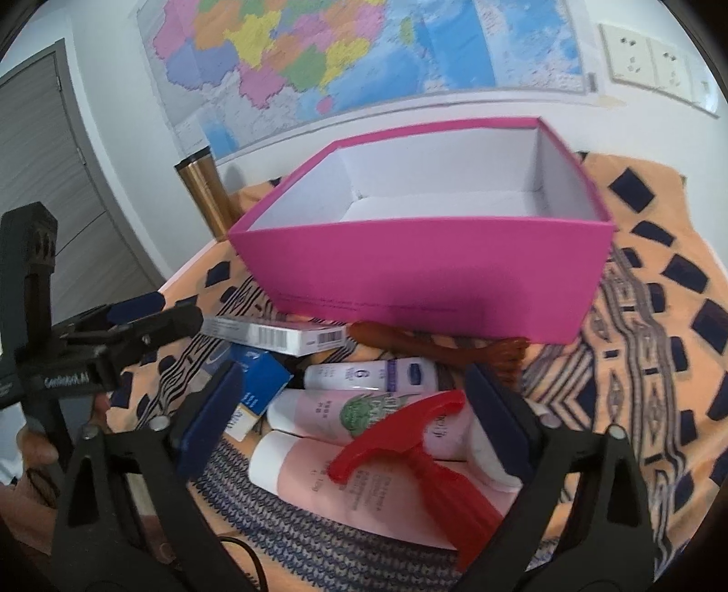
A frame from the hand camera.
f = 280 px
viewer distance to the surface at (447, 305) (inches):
7
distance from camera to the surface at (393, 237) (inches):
6
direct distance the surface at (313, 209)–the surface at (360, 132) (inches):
7
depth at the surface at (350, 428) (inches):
6
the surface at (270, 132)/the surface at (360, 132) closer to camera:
surface at (360, 132)
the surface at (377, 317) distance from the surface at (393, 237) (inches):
3
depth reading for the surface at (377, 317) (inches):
9
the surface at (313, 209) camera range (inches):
13
